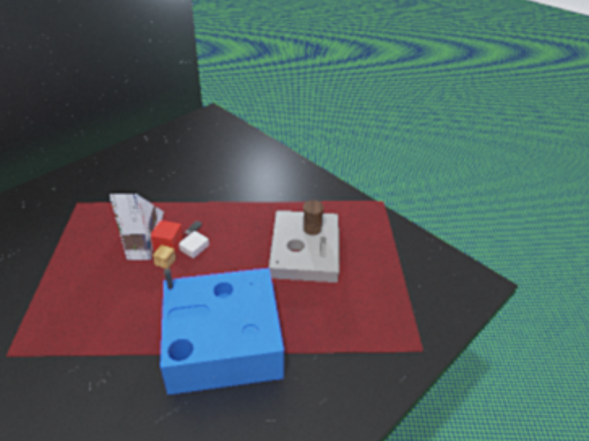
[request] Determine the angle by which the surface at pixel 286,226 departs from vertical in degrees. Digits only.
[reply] 90
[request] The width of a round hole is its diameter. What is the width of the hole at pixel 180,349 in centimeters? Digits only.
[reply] 3.8
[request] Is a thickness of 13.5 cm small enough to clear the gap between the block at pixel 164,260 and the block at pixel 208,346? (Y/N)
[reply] N.
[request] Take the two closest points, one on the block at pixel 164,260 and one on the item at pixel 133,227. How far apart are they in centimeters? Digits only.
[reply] 1.7
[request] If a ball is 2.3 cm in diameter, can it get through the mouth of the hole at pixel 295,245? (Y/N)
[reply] Y.
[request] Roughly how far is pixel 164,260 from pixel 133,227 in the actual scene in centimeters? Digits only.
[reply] 8.4
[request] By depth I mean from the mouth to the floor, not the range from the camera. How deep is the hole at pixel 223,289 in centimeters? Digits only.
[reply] 3.0
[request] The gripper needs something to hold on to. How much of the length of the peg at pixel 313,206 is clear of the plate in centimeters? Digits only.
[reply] 5.8
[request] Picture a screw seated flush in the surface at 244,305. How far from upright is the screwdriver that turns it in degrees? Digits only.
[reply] 0
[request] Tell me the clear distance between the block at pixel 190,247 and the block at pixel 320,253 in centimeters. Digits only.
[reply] 12.9
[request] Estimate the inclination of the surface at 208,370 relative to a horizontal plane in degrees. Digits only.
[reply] 90
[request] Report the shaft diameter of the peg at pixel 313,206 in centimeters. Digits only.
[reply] 3.9
